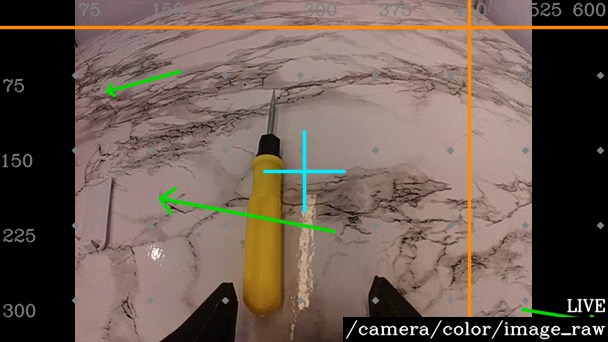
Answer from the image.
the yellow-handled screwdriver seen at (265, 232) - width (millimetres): 18
